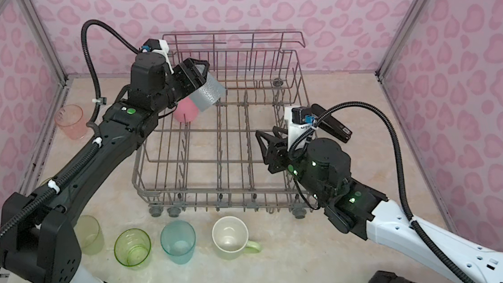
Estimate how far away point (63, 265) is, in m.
0.453
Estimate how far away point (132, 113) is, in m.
0.597
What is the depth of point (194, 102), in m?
0.788
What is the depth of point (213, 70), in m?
1.143
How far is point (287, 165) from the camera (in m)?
0.678
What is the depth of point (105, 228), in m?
0.877
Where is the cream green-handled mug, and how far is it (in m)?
(230, 240), 0.844 m
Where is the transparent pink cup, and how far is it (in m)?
(77, 126), 1.030 m
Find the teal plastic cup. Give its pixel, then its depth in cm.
(178, 239), 85.3 cm
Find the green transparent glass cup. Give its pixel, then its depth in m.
(132, 248), 0.842 m
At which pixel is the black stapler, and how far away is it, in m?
(336, 126), 1.037 m
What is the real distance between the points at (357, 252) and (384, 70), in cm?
69.0
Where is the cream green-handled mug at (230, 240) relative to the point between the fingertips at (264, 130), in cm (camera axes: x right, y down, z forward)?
-7.3, 28.2, 7.0
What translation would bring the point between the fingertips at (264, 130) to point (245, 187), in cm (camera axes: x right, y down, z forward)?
-2.6, 16.7, 14.2
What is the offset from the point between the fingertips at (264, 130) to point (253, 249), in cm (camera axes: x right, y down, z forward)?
-2.8, 27.3, -0.8
